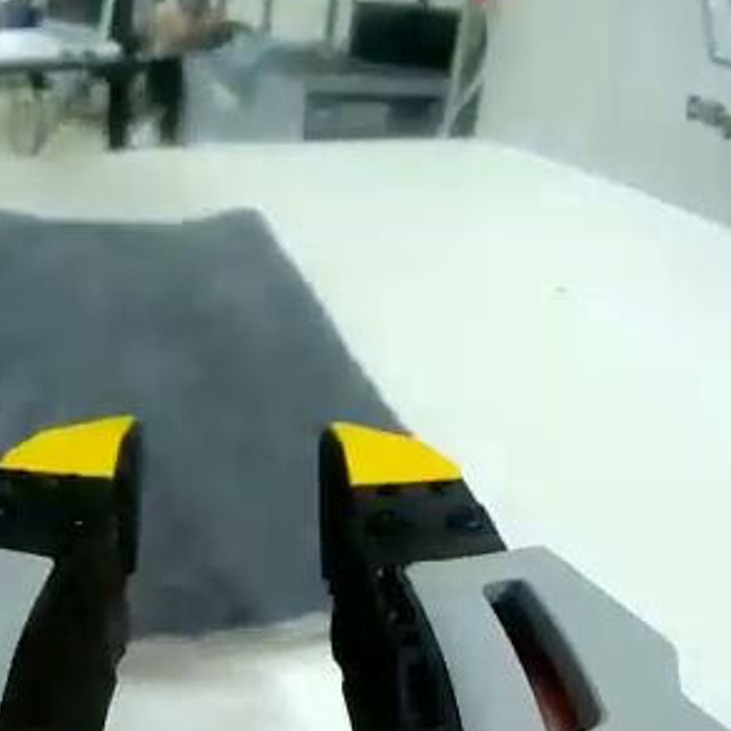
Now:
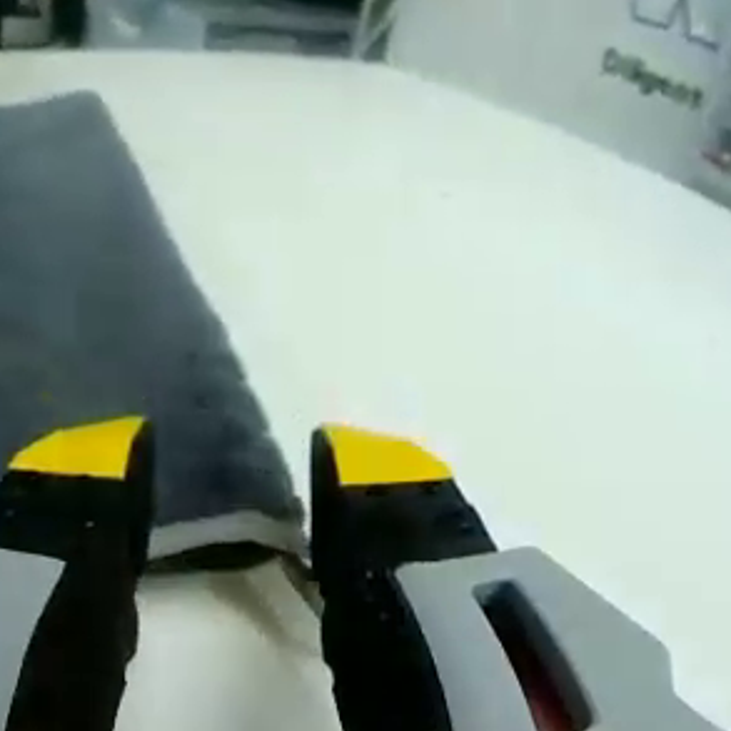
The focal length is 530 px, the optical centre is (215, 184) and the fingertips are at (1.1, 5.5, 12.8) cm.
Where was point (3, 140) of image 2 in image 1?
[180, 261]
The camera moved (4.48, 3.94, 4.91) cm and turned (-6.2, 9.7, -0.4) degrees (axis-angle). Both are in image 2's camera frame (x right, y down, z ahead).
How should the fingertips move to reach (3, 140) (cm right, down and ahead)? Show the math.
In image 1: (180, 261)
Lens distortion: too large to triangulate
Depth: about 29.6 cm
Right of the camera: about -12.6 cm
Down from the camera: about -2.6 cm
From the fingertips = (right, down, depth) - fingertips = (-12.6, -2.6, 29.6) - (1.1, 5.5, 12.8) = (-13.7, -8.1, 16.8) cm
Is that point where the fingertips would close? no
